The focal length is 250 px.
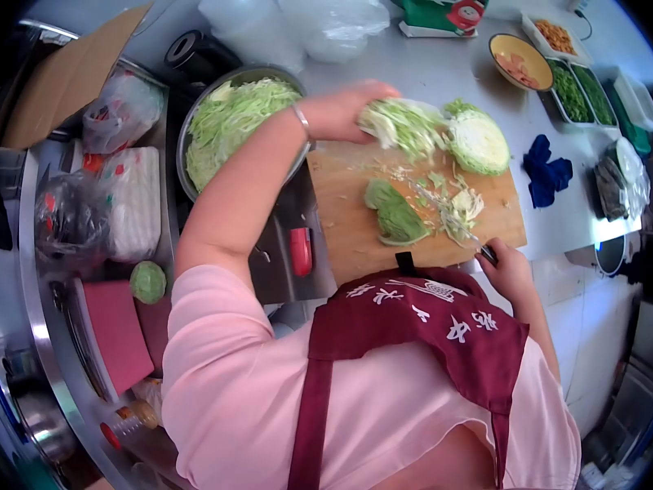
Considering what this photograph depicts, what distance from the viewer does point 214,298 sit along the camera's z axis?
0.212m

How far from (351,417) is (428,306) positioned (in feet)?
0.463

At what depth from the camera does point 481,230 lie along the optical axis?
49.0 cm

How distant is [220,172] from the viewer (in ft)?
0.870

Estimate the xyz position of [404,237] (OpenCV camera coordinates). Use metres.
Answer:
(0.153, -0.015, 0.480)

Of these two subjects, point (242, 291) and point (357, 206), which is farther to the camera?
point (357, 206)

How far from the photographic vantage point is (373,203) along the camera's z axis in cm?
48.6

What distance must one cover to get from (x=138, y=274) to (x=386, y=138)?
0.601 metres

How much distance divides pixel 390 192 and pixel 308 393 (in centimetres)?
38.5

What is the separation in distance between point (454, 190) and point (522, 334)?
38.4 cm

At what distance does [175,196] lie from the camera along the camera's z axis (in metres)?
0.588

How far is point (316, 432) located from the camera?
0.137 metres

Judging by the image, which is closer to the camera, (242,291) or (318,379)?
(318,379)

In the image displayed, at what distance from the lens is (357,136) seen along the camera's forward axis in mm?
295

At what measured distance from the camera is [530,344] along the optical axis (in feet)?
0.649

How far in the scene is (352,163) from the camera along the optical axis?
555 mm

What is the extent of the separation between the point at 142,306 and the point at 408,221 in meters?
0.777

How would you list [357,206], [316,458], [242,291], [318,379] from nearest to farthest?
[316,458]
[318,379]
[242,291]
[357,206]

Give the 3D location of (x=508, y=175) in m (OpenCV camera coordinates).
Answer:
(0.441, -0.174, 0.476)

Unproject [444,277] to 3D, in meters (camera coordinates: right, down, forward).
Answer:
(0.209, 0.056, 0.410)

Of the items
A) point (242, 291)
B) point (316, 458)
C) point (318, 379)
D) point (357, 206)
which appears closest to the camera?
point (316, 458)

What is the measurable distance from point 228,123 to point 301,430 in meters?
0.535

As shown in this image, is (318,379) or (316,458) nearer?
(316,458)
